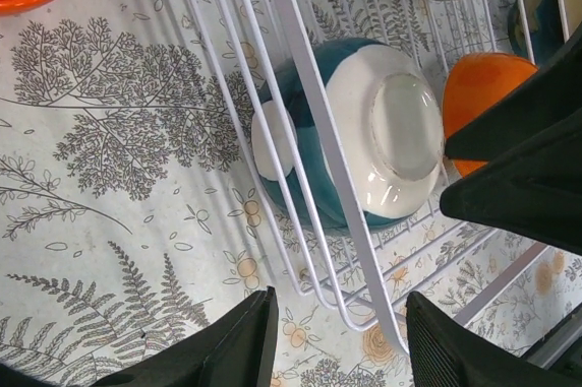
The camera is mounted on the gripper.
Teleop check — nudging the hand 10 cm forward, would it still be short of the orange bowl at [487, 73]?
Yes

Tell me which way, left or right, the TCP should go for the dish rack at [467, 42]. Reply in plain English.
To line up with the dish rack, the gripper must shift right.

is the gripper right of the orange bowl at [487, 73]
No

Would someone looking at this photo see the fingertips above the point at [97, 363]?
Yes.

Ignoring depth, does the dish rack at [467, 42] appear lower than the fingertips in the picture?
No.

